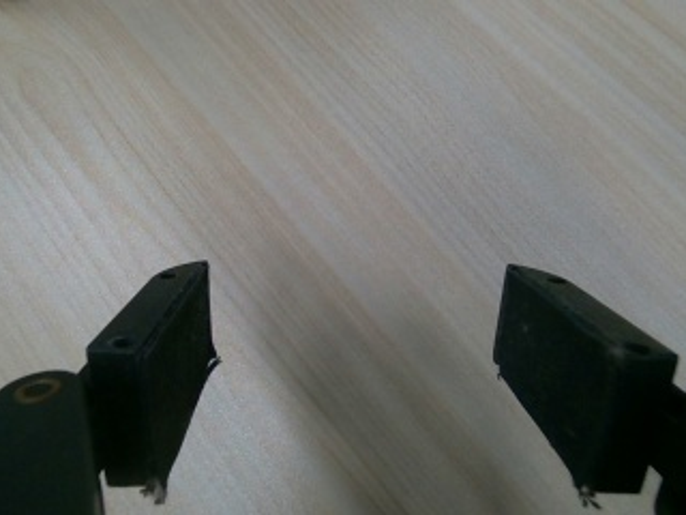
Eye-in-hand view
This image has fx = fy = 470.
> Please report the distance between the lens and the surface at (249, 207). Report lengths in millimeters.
~139 millimeters
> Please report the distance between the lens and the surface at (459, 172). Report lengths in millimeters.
~140 millimeters
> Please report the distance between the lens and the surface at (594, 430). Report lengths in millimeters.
~72 millimeters
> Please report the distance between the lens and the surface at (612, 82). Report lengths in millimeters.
~143 millimeters
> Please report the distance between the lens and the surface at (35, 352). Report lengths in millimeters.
~134 millimeters
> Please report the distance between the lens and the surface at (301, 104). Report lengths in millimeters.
~143 millimeters
